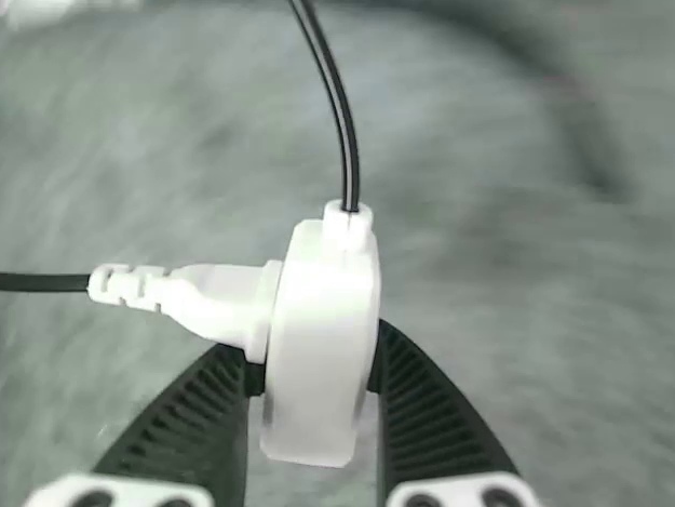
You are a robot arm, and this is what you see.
### I'd like to know the distance between pixel (577, 425) and pixel (672, 87). Report lengths in centimeters.
12.6

### Please determine how far apart pixel (418, 499) and pixel (18, 376) are. Report lengths in centimeters.
17.3

### what's the real distance pixel (511, 404) to pixel (257, 499)
Report lengths in centimeters.
10.8

### How far off is pixel (577, 425) from whoever took this picture (centimeters)?
19.2

### Can you tell me which is farther away, pixel (257, 499) or pixel (672, 87)?
pixel (257, 499)

### Pixel (18, 376): how much farther than pixel (418, 499) (centimeters)?
11.1

### Tell me if pixel (511, 404) is beyond 10 cm from the camera.
yes

### Looking at this photo, what's the depth of pixel (586, 179) (centimeters)?
17.0

